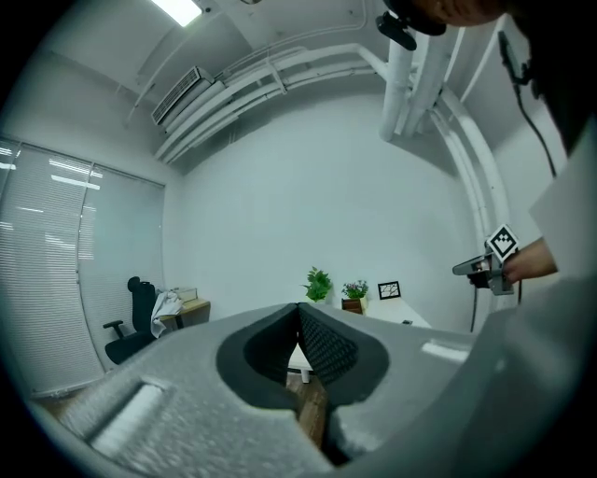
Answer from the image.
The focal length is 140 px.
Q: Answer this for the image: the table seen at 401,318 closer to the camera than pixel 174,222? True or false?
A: True
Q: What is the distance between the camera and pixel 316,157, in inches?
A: 44.3
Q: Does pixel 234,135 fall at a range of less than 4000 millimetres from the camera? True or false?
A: True
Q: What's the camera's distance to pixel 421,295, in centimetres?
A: 80.6
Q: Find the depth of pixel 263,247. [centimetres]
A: 124.4
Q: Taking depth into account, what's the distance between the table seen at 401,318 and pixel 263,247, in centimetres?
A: 112.7
